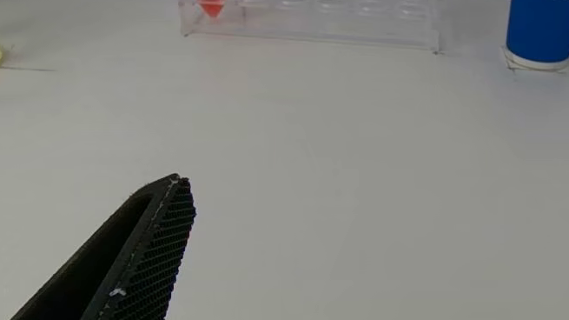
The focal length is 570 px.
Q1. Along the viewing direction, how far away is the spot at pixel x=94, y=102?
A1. About 44.3cm.

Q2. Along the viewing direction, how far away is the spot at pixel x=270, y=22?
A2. About 55.7cm.

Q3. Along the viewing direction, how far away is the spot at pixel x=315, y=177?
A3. About 35.9cm.

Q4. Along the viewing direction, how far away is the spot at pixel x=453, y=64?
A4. About 49.5cm.

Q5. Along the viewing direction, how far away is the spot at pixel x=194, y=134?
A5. About 40.5cm.

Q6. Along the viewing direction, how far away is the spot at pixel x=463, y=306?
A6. About 26.7cm.

